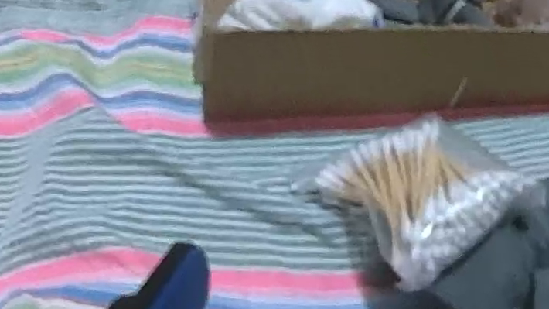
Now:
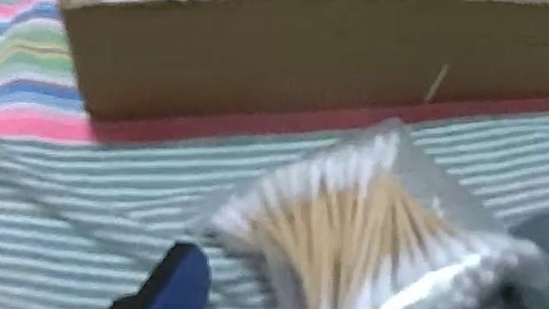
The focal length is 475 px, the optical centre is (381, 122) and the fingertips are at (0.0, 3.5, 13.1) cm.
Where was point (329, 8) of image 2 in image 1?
[385, 38]
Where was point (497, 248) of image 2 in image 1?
[510, 177]
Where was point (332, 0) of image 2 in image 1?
[386, 32]
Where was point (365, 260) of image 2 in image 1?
[427, 193]
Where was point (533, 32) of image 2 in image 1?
[526, 53]
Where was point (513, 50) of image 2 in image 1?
[512, 66]
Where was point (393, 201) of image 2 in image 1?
[441, 160]
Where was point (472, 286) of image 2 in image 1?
[496, 201]
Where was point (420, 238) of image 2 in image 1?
[460, 173]
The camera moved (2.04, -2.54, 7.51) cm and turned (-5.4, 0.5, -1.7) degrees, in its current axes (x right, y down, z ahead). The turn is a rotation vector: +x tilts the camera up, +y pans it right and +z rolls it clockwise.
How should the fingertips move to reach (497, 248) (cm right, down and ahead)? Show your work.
Same point in image 1: (510, 177)
Lens distortion: small
With the camera's turn undone = (510, 177) rotated by (5.4, -0.5, 1.7) degrees = (504, 136)
Parallax in y = 136 − 248 = -112 px
Pixels from centre = 136 − 122 = 14 px
Depth = (focal length × move down − pixels from centre × move ahead) ÷ parallax = (475 × (-2.54) − 14 × 7.51) ÷ (-112) = (-1206.5 − 105.14) ÷ (-112) = -1311.64 ÷ (-112) = 11.7 cm
Right of the camera ≈ 3.0 cm
Down from the camera ≈ 3.3 cm
Offset = (right, down, depth) − fingertips = (3.0, 3.3, 11.7) − (0.0, 3.5, 13.1) = (3.0, -0.2, -1.4) cm
Is that point where the fingertips would close? maybe
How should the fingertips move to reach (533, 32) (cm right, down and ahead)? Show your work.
Same point in image 1: (526, 53)
Lens distortion: small
With the camera's turn undone = (526, 53) rotated by (5.4, -0.5, 1.7) degrees = (527, 11)
Parallax in y = 11 − 32 = -21 px
Pixels from centre = 11 − 122 = -111 px
Depth = (focal length × move down − pixels from centre × move ahead) ÷ parallax = (475 × (-2.54) − (-111) × 7.51) ÷ (-21) = (-1206.5 − (-833.61)) ÷ (-21) = -372.89 ÷ (-21) = 17.8 cm
Right of the camera ≈ 6.0 cm
Down from the camera ≈ -3.6 cm
Offset = (right, down, depth) − fingertips = (6.0, -3.6, 17.8) − (0.0, 3.5, 13.1) = (6.0, -7.1, 4.7) cm
Is that point where the fingertips would close? no
